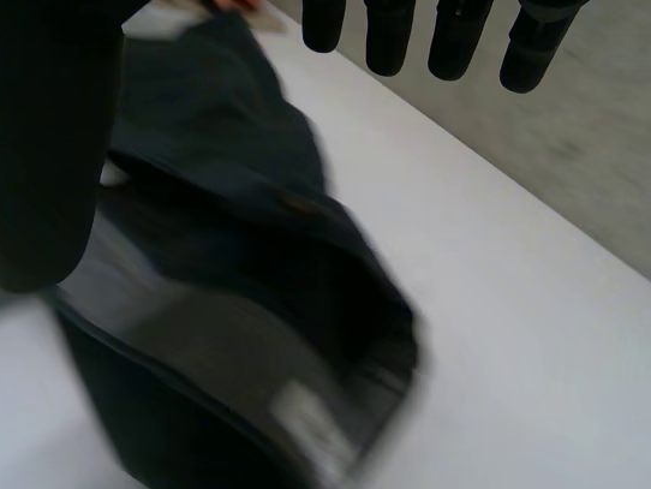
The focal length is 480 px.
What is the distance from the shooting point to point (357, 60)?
2.495 feet

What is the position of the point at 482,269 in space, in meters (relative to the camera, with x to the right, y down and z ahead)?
(0.142, 0.023, 0.437)

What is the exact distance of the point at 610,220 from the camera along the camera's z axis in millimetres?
634

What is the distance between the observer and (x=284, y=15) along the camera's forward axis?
2.635 feet

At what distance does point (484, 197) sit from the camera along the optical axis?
22.63 inches

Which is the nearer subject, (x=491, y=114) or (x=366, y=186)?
(x=366, y=186)

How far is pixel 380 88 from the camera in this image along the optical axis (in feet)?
2.38

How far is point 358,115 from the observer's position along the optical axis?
1.930 ft

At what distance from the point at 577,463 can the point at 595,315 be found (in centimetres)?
20.8

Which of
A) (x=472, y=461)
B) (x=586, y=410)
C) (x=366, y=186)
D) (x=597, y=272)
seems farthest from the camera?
(x=597, y=272)

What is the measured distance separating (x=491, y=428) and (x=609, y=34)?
0.52 metres

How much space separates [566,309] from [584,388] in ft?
0.33

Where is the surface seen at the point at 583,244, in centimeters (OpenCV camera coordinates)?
(32.8, 0.0, 61.8)

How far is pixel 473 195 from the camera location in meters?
0.56

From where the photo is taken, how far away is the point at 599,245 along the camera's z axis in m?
0.64

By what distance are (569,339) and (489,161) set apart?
1.131 ft

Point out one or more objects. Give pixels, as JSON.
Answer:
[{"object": "white label", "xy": [302, 416]}]
